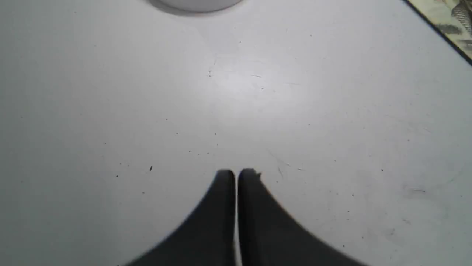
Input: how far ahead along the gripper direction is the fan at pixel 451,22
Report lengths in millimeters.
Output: approx. 258mm
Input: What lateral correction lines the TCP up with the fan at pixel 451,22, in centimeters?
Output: right 23.3cm
